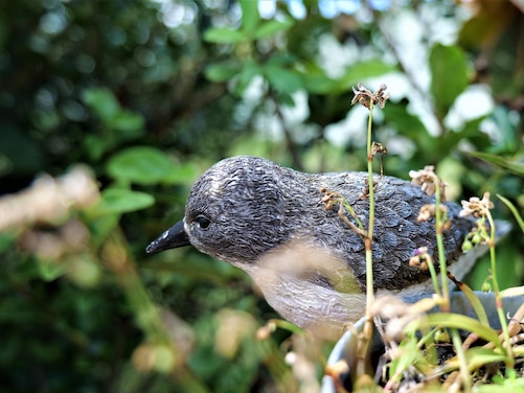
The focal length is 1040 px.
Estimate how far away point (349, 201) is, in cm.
50.2
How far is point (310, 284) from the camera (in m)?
0.500
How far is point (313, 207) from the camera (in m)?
0.509
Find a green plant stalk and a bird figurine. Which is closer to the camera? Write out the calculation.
Green plant stalk: pixel (370, 218), depth ≈ 43.4 cm
Bird figurine: pixel (312, 237), depth ≈ 50.1 cm
Compare the depths: 43.4 < 50.1
Closer: green plant stalk
